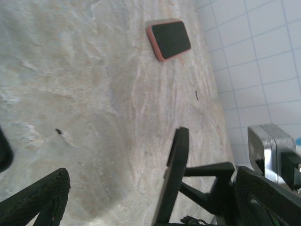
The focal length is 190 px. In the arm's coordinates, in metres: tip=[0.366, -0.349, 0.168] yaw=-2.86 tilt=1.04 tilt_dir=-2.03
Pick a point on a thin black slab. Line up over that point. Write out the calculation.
Thin black slab: at (175, 178)
Spot straight below the gripper: (42, 165)
Gap right in the picture ~ 0.044 m
Gap up in the picture ~ -0.006 m
Picture right, in the arm's axes = (cos(yaw), sin(yaw)) = (cos(-2.86), sin(-2.86)) = (-0.961, -0.278)
Picture up, in the arm's axes = (-sin(yaw), cos(yaw)) = (0.278, -0.961)
Move = gap right * picture right + gap up * picture up = 0.044 * (-0.961, -0.278) + (-0.006) * (0.278, -0.961) = (-0.044, -0.006) m
Target = tip + move = (0.366, -0.349) + (-0.044, -0.006) = (0.322, -0.355) m
Length of the move = sqrt((-0.044)**2 + (-0.006)**2) = 0.044 m
Lined up before moving (within 0.02 m)? 0.044 >= 0.02, so no
